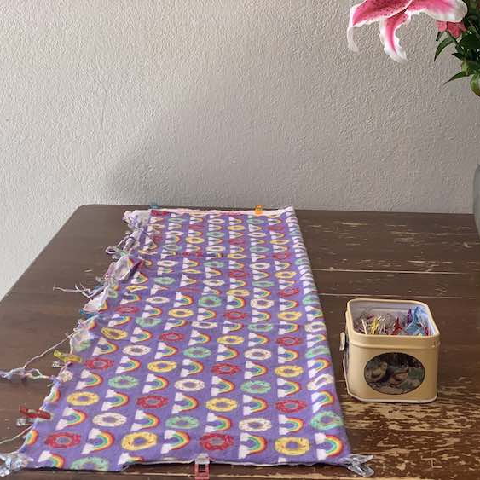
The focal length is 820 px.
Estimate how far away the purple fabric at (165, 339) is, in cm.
92.6
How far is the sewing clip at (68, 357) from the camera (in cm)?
93.3
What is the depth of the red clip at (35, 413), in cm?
80.5
